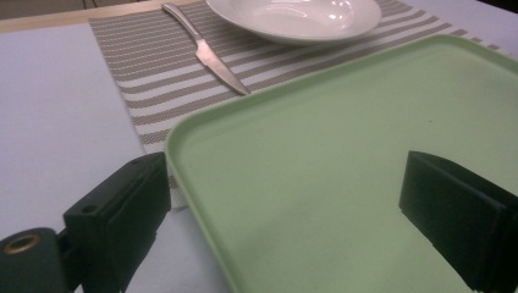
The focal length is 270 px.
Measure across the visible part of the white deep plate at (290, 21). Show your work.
Actual size ≈ 16.4 cm
Opposite edges: (231, 22), (378, 22)
Size in pixels = 378 − 231 = 147 px
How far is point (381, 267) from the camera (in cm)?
14.6
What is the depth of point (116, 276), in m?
0.06
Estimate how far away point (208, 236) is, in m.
0.14
